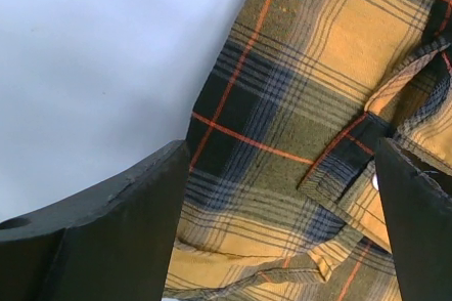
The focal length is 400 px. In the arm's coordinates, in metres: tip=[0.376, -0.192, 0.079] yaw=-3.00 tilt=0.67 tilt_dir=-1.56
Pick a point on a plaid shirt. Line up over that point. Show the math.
Plaid shirt: pixel (426, 9)
Going straight down, the gripper lands at: (270, 112)
Gap right in the image ≈ 0.078 m
Gap up in the image ≈ 0.049 m
Image right, in the arm's axes = (cos(yaw), sin(yaw)) = (cos(-3.00), sin(-3.00)) = (-0.990, -0.141)
Image up, in the arm's axes = (-sin(yaw), cos(yaw)) = (0.141, -0.990)
Move = gap right × image right + gap up × image up = 0.078 × (-0.990, -0.141) + 0.049 × (0.141, -0.990) = (-0.070, -0.060) m
Goal = tip + move = (0.376, -0.192) + (-0.070, -0.060) = (0.306, -0.252) m
Length of the move = √((-0.070)² + (-0.060)²) = 0.092 m
Lined up before moving (within 0.02 m)? 0.092 ≥ 0.02, so no
